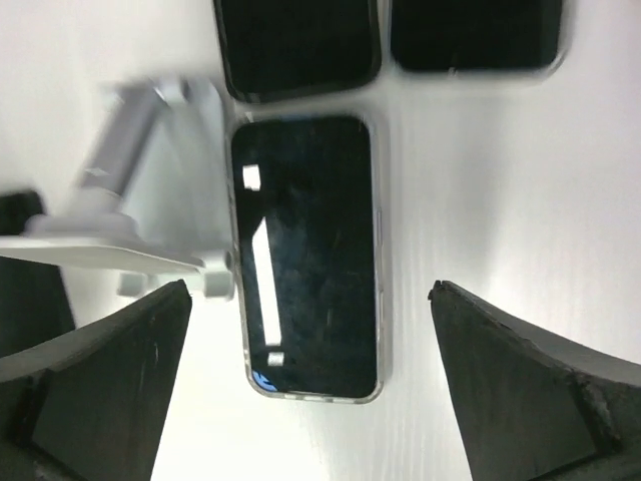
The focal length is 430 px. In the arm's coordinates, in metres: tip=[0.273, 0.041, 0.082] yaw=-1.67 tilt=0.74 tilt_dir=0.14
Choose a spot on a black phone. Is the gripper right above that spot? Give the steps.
Black phone: at (452, 35)
Where the gripper would land: (340, 251)
Error right in the image ≈ 0.049 m
Error up in the image ≈ 0.098 m
Image right, in the arm's axes = (cos(yaw), sin(yaw)) = (cos(-1.67), sin(-1.67)) = (-0.099, -0.995)
Image up, in the arm's axes = (-sin(yaw), cos(yaw)) = (0.995, -0.099)
Move = error right × image right + error up × image up = 0.049 × (-0.099, -0.995) + 0.098 × (0.995, -0.099) = (0.093, -0.058) m
New position = tip + move = (0.273, 0.041) + (0.093, -0.058) = (0.366, -0.017) m
Distance to move = √(0.093² + (-0.058)²) = 0.110 m
Lined up (within 0.02 m)? 0.110 ≥ 0.02, so no
